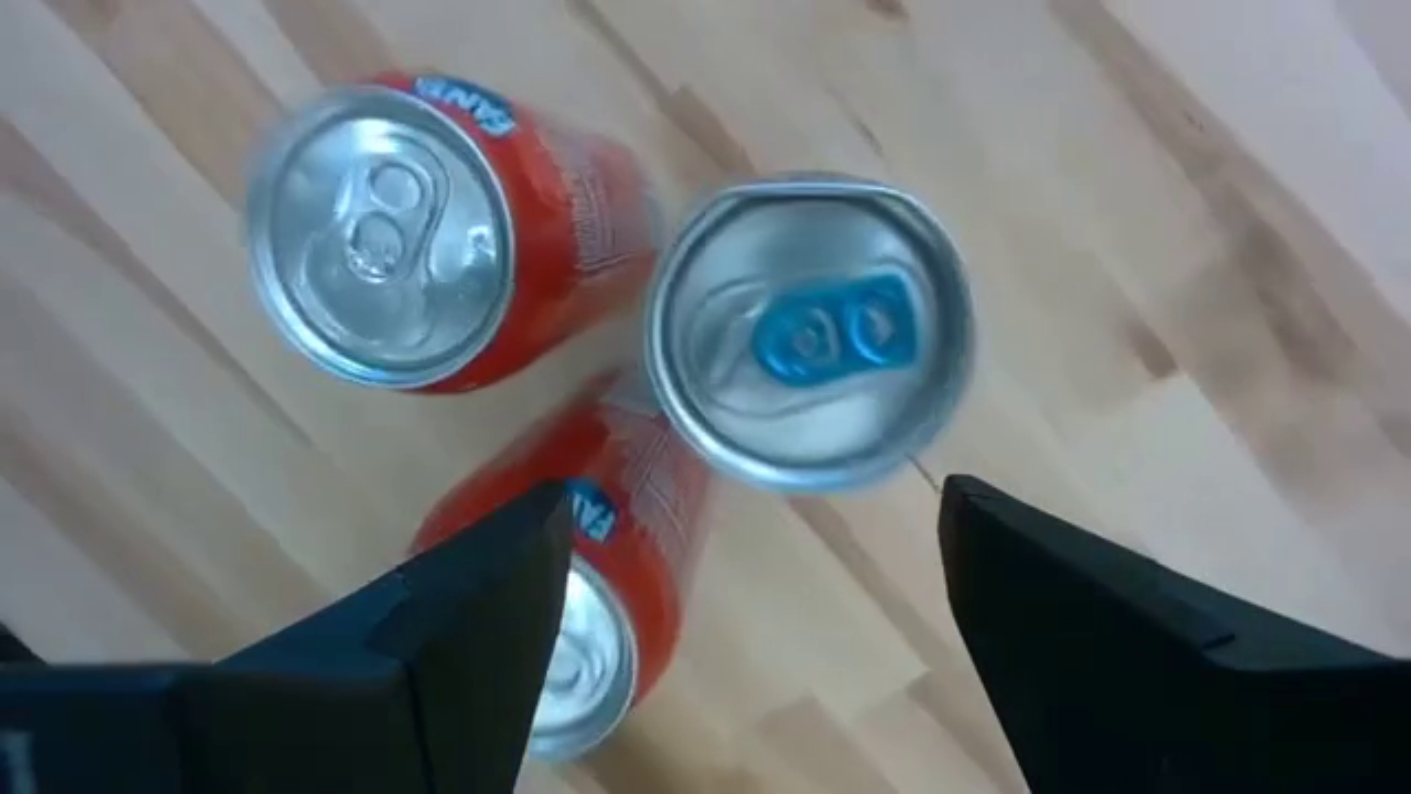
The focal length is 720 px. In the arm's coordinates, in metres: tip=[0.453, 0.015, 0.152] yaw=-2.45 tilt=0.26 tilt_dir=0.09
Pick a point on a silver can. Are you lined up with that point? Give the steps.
Silver can: pixel (812, 329)
Going straight down, the gripper lands at: (780, 489)
Offset right in the picture ≈ 0.005 m
Offset up in the picture ≈ 0.028 m
Picture right, in the arm's axes = (cos(yaw), sin(yaw)) = (cos(-2.45), sin(-2.45)) = (-0.770, -0.638)
Picture up, in the arm's axes = (-sin(yaw), cos(yaw)) = (0.638, -0.770)
Move = offset right · picture right + offset up · picture up = 0.005 · (-0.770, -0.638) + 0.028 · (0.638, -0.770) = (0.014, -0.025) m
Target = tip + move = (0.453, 0.015) + (0.014, -0.025) = (0.467, -0.010) m
Length of the move = √(0.014² + (-0.025)²) = 0.029 m
Lined up (within 0.02 m)? 0.029 ≥ 0.02, so no
